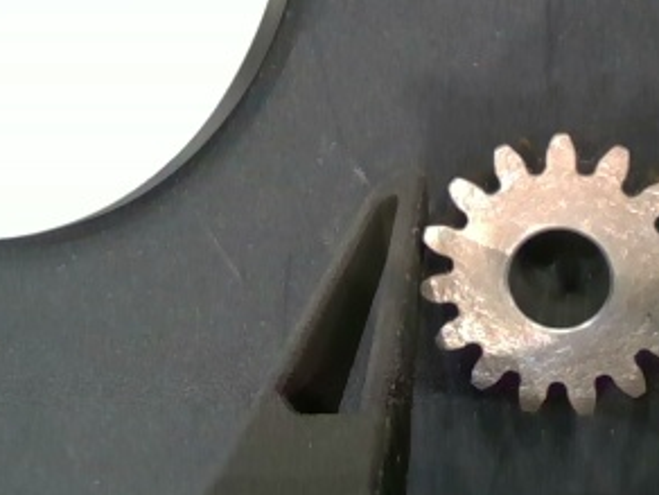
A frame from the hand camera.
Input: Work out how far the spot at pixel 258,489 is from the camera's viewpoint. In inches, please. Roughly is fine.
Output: I'd estimate 3 in.
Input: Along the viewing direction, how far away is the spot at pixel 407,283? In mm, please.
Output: 95 mm.
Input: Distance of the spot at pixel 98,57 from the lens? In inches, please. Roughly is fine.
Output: Approximately 6 in.
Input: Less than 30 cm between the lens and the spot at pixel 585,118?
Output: yes
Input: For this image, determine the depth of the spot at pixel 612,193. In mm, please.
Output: 108 mm, roughly.
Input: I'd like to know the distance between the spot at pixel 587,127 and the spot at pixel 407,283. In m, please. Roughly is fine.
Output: About 0.05 m, straight-line.
